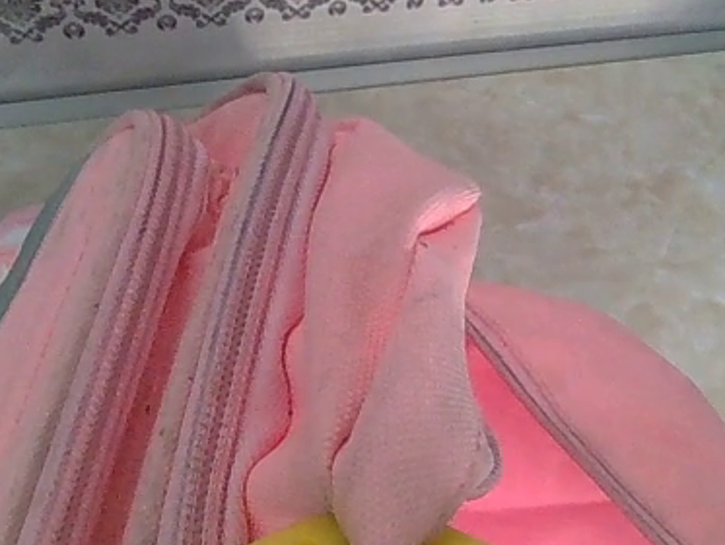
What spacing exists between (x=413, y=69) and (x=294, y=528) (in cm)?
54.2

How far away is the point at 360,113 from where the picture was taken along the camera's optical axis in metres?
0.565

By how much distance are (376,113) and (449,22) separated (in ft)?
0.323

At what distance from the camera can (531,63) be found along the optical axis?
2.027ft

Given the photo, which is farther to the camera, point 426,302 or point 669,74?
point 669,74

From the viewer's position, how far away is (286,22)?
1.789ft

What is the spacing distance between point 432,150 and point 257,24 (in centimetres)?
15.3

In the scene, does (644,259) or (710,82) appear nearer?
(644,259)

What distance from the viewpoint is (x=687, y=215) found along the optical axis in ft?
1.901

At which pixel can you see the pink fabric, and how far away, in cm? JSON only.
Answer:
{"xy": [409, 392], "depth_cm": 9.1}

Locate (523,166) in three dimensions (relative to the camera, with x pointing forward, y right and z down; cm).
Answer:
(57.1, 12.0, -7.9)

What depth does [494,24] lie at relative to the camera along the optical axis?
607 millimetres

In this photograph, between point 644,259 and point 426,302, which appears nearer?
point 426,302

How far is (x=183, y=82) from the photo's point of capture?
0.567 metres

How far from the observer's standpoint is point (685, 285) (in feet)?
1.818

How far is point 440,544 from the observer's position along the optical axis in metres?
0.082

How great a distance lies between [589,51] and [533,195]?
158mm

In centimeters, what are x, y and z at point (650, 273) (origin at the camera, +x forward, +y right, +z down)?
(55.3, 20.9, 0.1)
